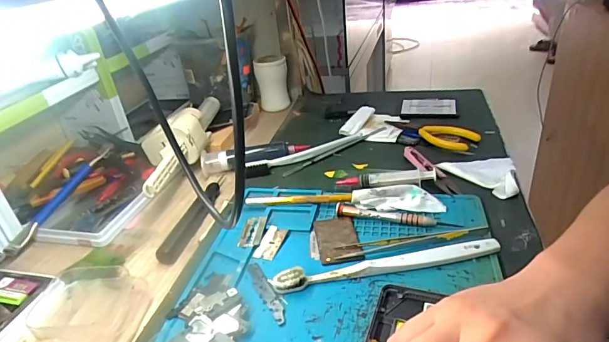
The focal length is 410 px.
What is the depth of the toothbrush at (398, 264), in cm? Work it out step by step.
Opposite edges: (270, 283), (498, 243)
Real span across the line of sight ~ 18.7 cm
Apparent span = sqrt((498 - 270)**2 + (283 - 243)**2) = 231 px
Distance = focal length * real span / apparent span = 410 * 18.7 / 231 = 33.2 cm
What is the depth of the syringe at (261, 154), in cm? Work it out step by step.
Opposite edges: (200, 162), (309, 147)
Real span across the line of sight ~ 13.8 cm
Apparent span = sqrt((309 - 200)**2 + (162 - 147)**2) = 110 px
Distance = focal length * real span / apparent span = 410 * 13.8 / 110 = 51.4 cm
